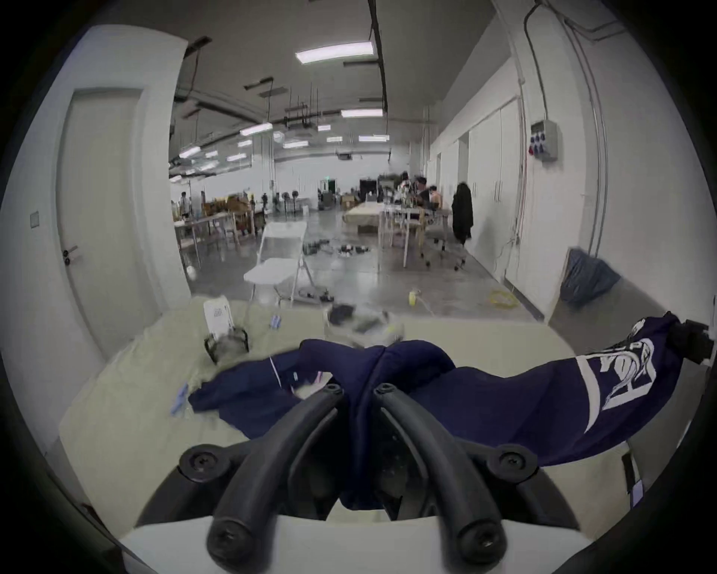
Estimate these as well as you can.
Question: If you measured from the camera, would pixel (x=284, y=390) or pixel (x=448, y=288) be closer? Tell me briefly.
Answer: Of pixel (x=284, y=390) and pixel (x=448, y=288), the one in front from the camera's view is pixel (x=284, y=390).

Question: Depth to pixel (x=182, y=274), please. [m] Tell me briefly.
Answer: From the lens, pixel (x=182, y=274) is about 1.70 metres away.

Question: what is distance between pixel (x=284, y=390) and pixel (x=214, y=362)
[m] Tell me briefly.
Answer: distance from pixel (x=284, y=390) to pixel (x=214, y=362) is roughly 0.31 metres

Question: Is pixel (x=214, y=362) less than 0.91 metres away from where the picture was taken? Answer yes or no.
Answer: yes

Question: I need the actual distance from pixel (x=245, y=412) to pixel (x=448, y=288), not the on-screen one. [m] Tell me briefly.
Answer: Measured in 3D, the distance from pixel (x=245, y=412) to pixel (x=448, y=288) is 2.20 metres.

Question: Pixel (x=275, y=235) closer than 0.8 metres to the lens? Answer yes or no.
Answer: no

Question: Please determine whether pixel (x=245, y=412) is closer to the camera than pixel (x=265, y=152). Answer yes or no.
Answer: yes

